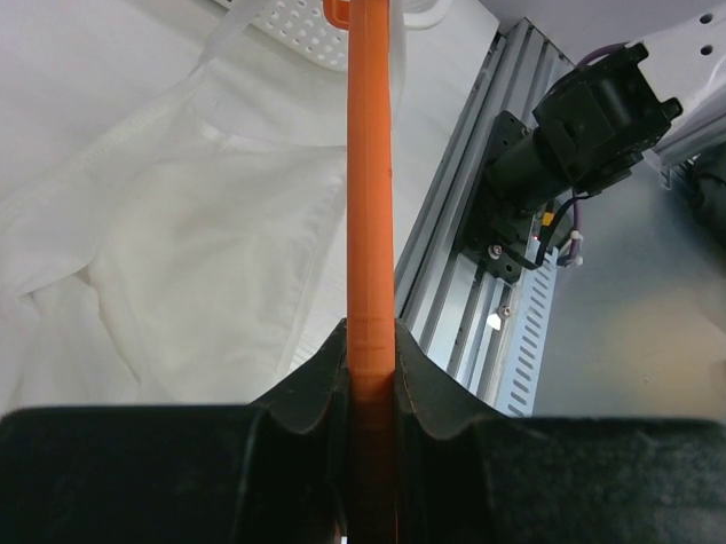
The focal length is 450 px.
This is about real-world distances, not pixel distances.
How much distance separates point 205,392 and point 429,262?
0.199 m

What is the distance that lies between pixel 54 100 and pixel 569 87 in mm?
341

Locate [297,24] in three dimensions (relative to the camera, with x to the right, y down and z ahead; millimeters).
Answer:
(-49, -185, 333)

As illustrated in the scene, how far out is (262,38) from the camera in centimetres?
35.7

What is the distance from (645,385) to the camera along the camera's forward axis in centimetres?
45.1

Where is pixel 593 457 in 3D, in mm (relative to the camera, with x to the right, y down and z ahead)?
(16, 13, 31)

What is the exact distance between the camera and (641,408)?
0.436 m

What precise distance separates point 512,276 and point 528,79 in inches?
11.56

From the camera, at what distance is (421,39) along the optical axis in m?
0.468

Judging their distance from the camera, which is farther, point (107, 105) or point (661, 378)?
point (661, 378)

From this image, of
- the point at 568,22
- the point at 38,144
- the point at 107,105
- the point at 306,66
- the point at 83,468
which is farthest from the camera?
the point at 568,22

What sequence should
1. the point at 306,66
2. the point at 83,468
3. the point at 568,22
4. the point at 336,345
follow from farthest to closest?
1. the point at 568,22
2. the point at 306,66
3. the point at 336,345
4. the point at 83,468

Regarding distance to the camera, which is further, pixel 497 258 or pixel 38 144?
pixel 497 258

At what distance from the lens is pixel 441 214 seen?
1.298 feet

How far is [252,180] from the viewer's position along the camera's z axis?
1.002 feet

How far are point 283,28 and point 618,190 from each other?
18.08 inches

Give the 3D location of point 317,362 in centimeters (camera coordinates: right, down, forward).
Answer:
(-1.1, 2.1, 10.4)

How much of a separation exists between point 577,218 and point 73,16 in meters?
0.467

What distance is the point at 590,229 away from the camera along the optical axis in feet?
1.646

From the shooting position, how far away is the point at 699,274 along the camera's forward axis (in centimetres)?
60.1

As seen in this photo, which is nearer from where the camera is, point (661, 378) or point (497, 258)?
point (497, 258)

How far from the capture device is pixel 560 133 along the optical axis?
0.339 meters

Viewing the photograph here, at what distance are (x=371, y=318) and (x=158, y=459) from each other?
6.6 centimetres
